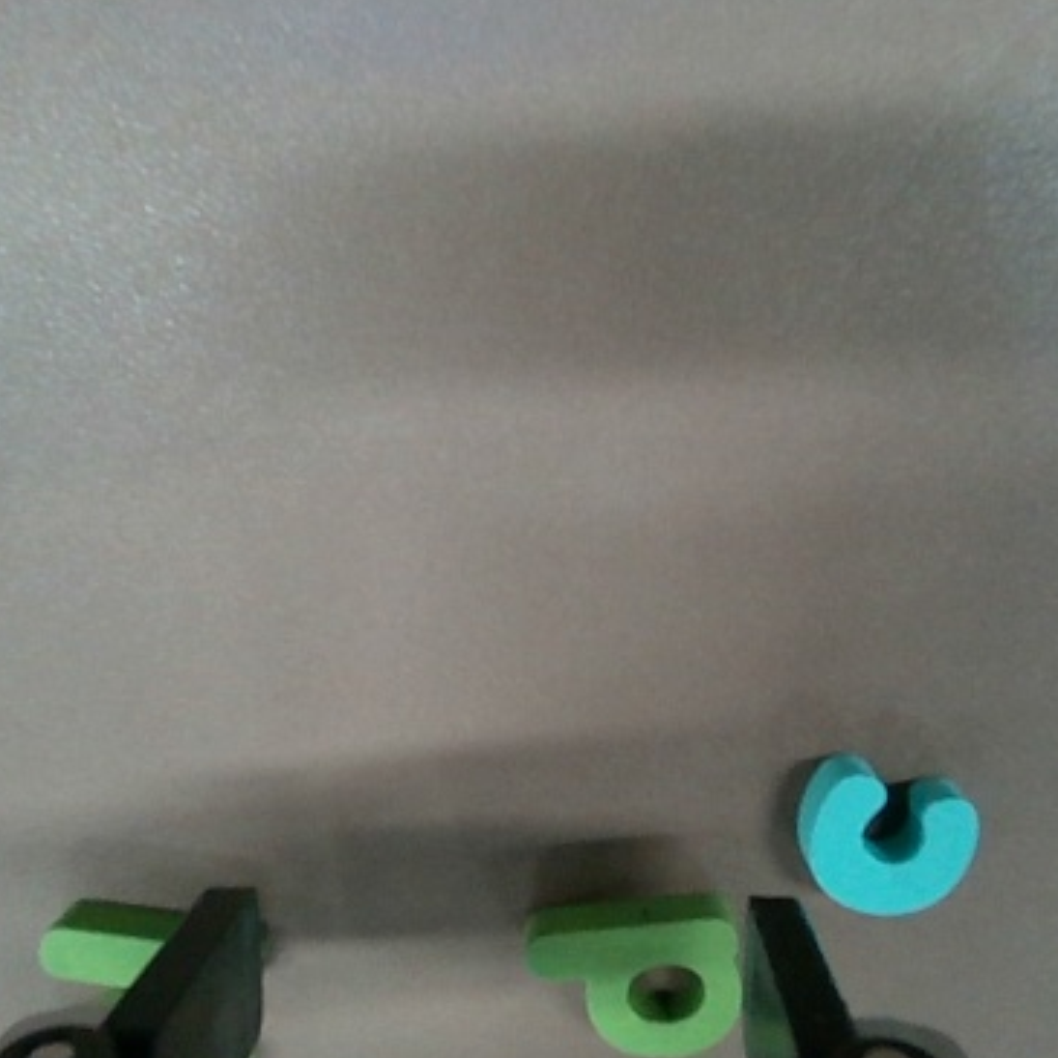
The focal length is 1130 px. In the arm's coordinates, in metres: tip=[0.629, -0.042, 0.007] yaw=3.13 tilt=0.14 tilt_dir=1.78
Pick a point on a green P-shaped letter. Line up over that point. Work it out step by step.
Green P-shaped letter: pixel (647, 969)
Where the gripper would land: (503, 929)
Offset right in the image ≈ 0.023 m
Offset up in the image ≈ -0.007 m
Image right, in the arm's axes = (cos(yaw), sin(yaw)) = (cos(3.13), sin(3.13)) = (-1.000, 0.012)
Image up, in the arm's axes = (-sin(yaw), cos(yaw)) = (-0.012, -1.000)
Move = offset right × image right + offset up × image up = 0.023 × (-1.000, 0.012) + (-0.007) × (-0.012, -1.000) = (-0.023, 0.007) m
Target = tip + move = (0.629, -0.042) + (-0.023, 0.007) = (0.606, -0.035) m
Length of the move = √((-0.023)² + 0.007²) = 0.024 m
Lined up to begin with (within 0.02 m)? 0.024 ≥ 0.02, so no
